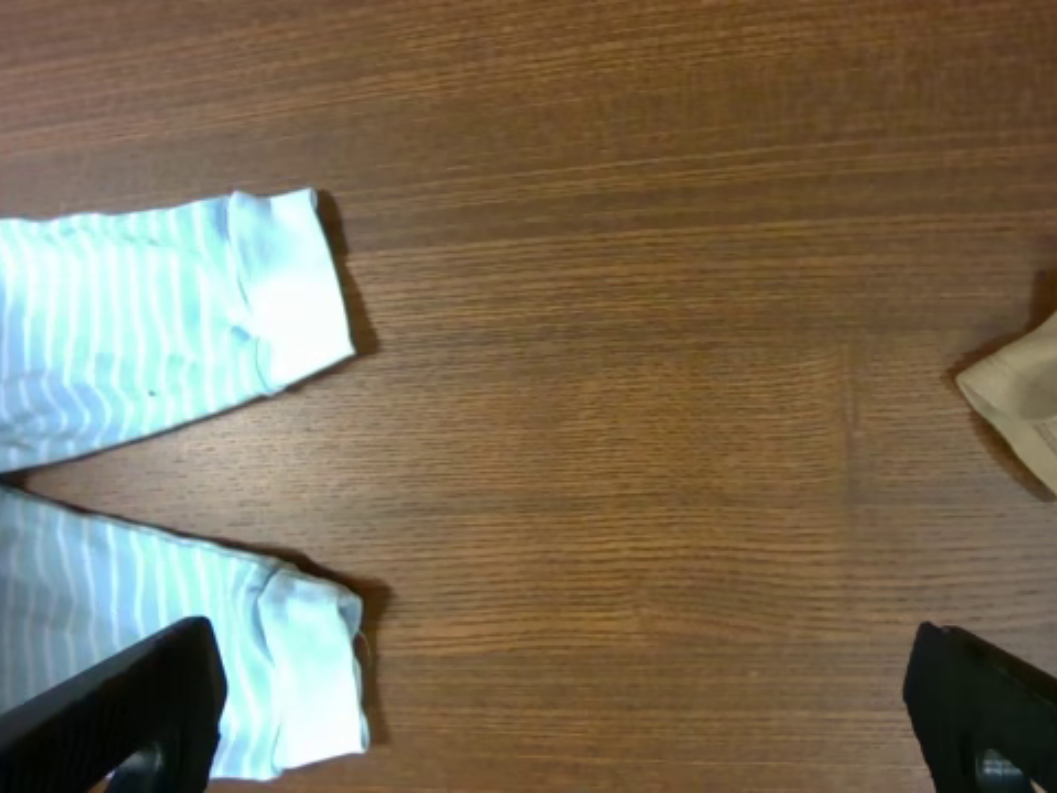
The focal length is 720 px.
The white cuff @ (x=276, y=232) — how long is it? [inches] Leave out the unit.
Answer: 2.7
